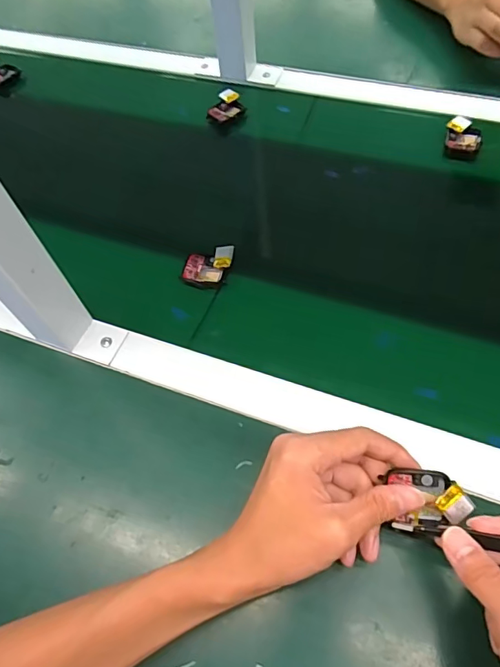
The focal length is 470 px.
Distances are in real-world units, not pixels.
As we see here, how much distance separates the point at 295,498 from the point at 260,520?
0.027 metres

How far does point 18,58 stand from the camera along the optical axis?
0.685m

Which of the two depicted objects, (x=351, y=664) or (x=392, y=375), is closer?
(x=351, y=664)

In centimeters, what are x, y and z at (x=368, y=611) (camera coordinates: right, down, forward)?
(7.9, 18.6, 31.3)

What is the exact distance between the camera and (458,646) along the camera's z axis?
0.968ft

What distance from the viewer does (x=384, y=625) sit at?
0.309m

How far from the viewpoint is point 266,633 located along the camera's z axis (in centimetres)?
31.2

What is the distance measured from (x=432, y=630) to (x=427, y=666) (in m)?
0.021

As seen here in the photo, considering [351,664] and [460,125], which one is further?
[460,125]

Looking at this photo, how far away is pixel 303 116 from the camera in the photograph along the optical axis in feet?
1.936

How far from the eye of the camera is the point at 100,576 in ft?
1.095

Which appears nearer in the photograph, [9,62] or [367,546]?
[367,546]

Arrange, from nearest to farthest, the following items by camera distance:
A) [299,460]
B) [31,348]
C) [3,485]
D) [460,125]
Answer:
[299,460]
[3,485]
[31,348]
[460,125]

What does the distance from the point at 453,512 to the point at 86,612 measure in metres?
0.235

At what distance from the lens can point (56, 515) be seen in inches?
14.28

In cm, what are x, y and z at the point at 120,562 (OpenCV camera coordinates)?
(-9.4, 16.6, 33.9)

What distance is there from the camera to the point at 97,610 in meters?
0.275

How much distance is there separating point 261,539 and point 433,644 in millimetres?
134

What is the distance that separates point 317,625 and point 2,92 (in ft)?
2.532

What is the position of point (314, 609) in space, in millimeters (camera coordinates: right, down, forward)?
(44, 186, 316)

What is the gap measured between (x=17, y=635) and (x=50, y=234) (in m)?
0.308

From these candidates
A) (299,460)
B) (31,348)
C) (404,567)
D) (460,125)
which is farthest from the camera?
(460,125)

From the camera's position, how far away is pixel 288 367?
43.1cm
